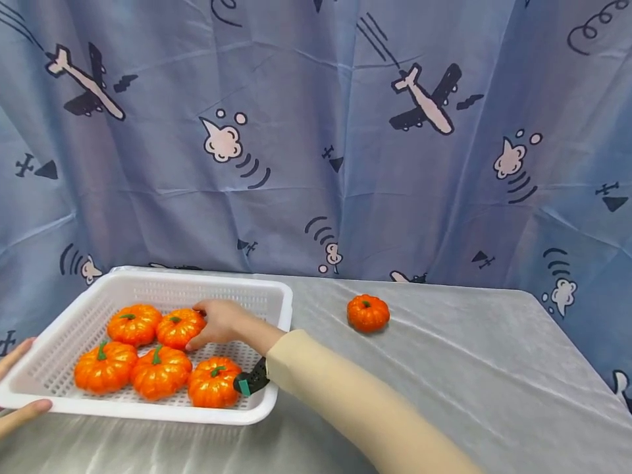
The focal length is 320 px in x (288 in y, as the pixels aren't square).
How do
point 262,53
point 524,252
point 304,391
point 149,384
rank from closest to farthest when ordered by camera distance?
point 304,391 < point 149,384 < point 262,53 < point 524,252

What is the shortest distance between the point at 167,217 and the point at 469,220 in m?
0.65

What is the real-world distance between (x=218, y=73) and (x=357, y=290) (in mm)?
559

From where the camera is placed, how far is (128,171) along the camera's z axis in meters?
0.63

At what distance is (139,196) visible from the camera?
65.0 cm

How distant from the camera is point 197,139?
0.60 m

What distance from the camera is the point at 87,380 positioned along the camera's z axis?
0.46m

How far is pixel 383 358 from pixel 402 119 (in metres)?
0.49

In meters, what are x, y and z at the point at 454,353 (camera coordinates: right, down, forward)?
(0.262, 0.244, 0.591)

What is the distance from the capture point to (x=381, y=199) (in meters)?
0.67

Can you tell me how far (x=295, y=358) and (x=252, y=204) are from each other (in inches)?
16.04

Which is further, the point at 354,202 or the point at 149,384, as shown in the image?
the point at 354,202

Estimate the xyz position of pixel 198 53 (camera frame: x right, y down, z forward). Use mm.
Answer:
(-196, -338, 529)

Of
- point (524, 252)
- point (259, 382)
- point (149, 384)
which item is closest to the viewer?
point (259, 382)

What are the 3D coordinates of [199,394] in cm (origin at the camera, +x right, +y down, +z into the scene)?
(-16.5, 24.7, 44.7)

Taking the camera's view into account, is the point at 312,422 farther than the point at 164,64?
No

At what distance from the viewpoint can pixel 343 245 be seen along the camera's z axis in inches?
27.33

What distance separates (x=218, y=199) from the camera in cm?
66.3

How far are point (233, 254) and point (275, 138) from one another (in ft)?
0.99

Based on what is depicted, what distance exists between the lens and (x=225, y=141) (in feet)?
2.00

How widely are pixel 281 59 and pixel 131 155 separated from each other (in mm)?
343

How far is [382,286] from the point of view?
755mm

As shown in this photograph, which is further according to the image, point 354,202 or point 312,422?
point 354,202
